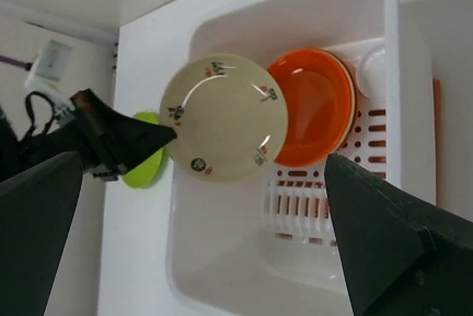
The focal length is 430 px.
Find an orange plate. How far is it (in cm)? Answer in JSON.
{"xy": [312, 105], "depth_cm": 54.1}
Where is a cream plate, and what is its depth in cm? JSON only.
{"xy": [225, 119], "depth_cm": 51.4}
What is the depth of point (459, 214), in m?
0.449
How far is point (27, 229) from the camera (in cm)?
10.9
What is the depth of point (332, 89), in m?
0.523
